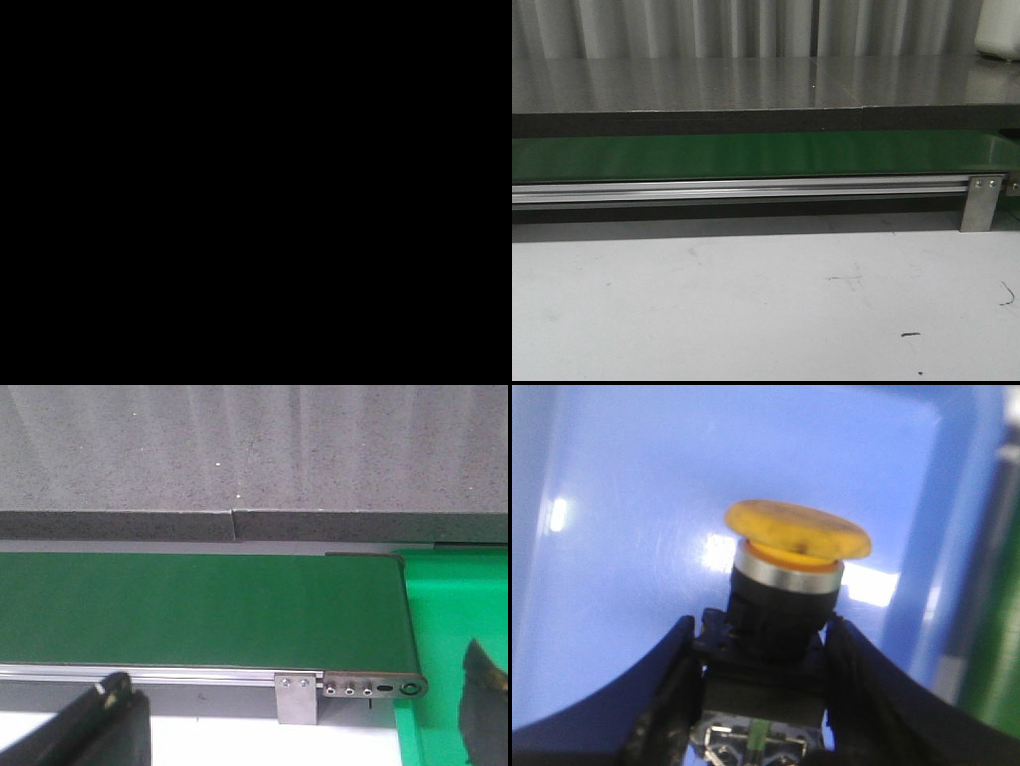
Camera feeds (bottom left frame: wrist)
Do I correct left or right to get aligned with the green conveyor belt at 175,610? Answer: Left, no doubt.
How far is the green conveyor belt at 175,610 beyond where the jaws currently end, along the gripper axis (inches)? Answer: 12.0 in ahead.
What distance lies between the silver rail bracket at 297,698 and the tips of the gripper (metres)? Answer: I'd put it at 0.295 m.
